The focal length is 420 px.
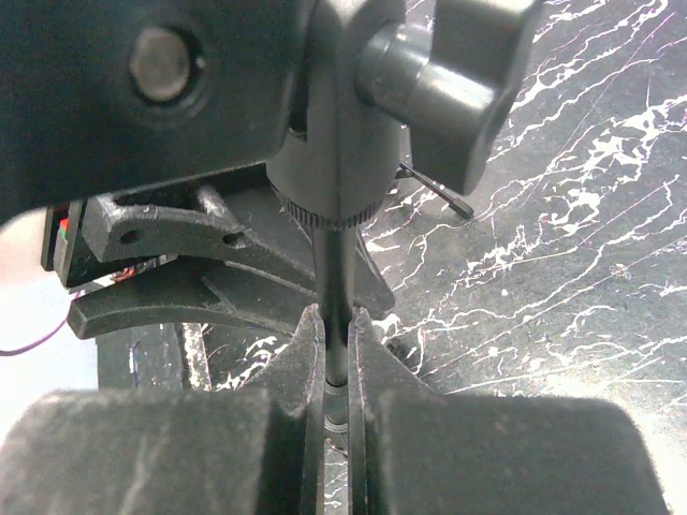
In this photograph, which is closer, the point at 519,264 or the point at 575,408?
the point at 575,408

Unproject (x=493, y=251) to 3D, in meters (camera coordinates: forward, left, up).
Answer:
(0.357, -0.127, 0.009)

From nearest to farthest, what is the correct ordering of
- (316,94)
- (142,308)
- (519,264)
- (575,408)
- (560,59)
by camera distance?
1. (575,408)
2. (316,94)
3. (142,308)
4. (519,264)
5. (560,59)

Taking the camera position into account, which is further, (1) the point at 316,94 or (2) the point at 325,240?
(2) the point at 325,240

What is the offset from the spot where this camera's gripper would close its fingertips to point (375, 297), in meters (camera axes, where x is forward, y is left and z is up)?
(0.033, -0.015, 0.004)

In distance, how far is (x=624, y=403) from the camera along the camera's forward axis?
272 millimetres

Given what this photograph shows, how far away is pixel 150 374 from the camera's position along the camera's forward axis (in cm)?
47.3

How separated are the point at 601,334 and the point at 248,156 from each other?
0.308m

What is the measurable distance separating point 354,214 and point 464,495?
0.066 metres

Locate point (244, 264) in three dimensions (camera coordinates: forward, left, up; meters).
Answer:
(0.156, 0.037, -0.001)

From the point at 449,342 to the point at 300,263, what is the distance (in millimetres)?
214

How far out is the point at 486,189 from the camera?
1.266ft

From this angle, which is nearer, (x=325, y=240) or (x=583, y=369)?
(x=325, y=240)

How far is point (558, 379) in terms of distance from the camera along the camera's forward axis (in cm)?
29.5

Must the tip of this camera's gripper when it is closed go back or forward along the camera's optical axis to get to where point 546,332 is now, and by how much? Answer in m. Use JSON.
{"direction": "forward", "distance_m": 0.162}

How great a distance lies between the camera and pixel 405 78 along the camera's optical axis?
6.3 centimetres

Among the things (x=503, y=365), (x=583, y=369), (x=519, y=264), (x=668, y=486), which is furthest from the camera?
(x=519, y=264)

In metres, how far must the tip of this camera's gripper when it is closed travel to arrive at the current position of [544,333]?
0.225

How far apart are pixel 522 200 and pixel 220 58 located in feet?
1.167

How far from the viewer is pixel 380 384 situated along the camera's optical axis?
0.271 feet

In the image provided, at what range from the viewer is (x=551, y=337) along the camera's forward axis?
12.15 inches

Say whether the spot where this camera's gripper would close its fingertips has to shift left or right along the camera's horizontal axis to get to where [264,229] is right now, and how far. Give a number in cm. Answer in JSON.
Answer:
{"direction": "left", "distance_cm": 2.9}

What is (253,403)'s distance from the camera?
0.112ft

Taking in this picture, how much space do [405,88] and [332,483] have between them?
336 mm

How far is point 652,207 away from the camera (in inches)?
12.48

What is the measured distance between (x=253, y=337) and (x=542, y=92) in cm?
37.4

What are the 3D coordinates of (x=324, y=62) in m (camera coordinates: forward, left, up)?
(0.065, 0.003, 0.031)
